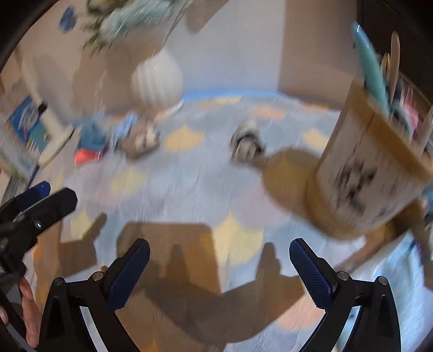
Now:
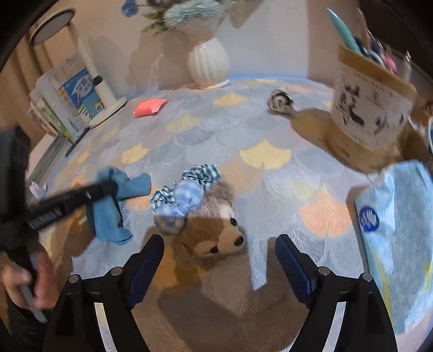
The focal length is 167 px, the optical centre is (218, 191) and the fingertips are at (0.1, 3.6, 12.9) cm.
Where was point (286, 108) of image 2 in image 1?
[256, 158]
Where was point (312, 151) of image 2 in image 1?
[291, 227]
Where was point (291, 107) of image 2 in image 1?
[262, 156]
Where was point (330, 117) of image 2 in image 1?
[314, 172]
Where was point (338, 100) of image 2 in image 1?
[335, 173]
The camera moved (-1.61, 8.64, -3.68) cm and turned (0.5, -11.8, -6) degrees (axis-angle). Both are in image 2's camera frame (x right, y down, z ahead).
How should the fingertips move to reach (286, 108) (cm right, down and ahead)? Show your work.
In image 1: (256, 158)
Lens distortion: too large to triangulate
Depth by eye: about 19.7 cm
Right of the camera: about 9.5 cm
Down from the camera: about -11.5 cm
From the fingertips = (right, down, depth) - fingertips = (9.5, -11.5, 19.7) - (0.1, 3.6, 12.9) = (9.4, -15.1, 6.8) cm
Between the fingers? no
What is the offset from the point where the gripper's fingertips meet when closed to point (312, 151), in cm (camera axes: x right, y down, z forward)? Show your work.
In image 1: (291, 227)
Lens distortion: too large to triangulate
Depth by eye: about 16.2 cm
Right of the camera: about 10.6 cm
Down from the camera: about -4.5 cm
From the fingertips = (right, down, depth) - fingertips = (10.6, -4.5, 16.2) - (0.1, 3.6, 12.9) = (10.5, -8.1, 3.3) cm
Between the fingers? no
